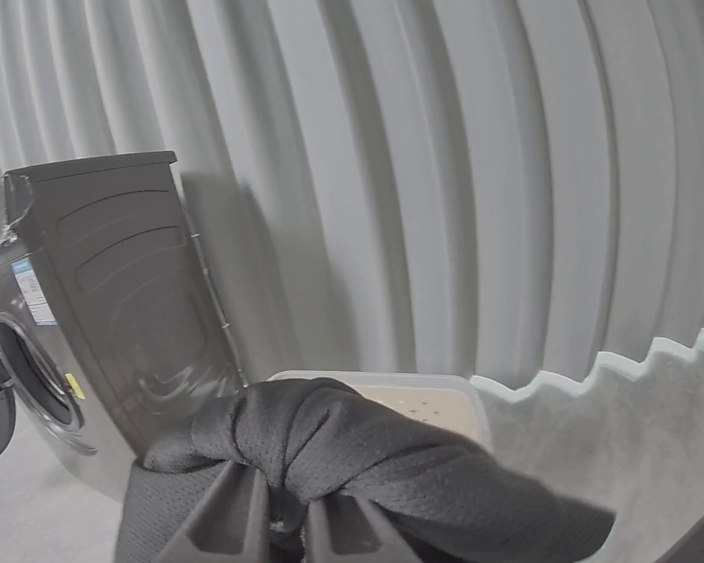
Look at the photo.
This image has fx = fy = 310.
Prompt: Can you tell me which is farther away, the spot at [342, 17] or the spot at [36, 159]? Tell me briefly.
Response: The spot at [36, 159] sits farther back.

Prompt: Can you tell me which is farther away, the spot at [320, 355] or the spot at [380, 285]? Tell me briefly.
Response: The spot at [320, 355] sits farther back.

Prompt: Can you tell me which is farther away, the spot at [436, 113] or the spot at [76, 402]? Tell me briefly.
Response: The spot at [436, 113] sits farther back.

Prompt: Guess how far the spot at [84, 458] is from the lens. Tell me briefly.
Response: The camera is 52 cm from the spot at [84, 458].

